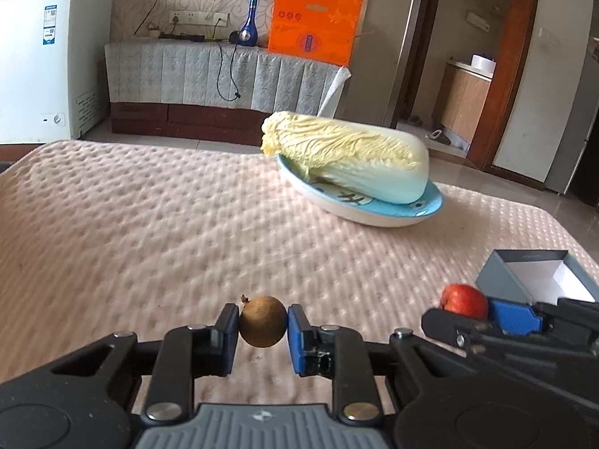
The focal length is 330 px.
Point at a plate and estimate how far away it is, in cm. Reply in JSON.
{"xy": [358, 211], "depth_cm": 30.5}
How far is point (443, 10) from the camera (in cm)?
246.9
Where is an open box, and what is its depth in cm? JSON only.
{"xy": [533, 269], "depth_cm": 28.3}
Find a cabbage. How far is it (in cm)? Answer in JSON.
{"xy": [349, 160], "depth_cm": 34.3}
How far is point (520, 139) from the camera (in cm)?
208.8
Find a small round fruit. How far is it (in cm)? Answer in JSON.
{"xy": [263, 322], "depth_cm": 13.0}
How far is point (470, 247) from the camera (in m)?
0.339
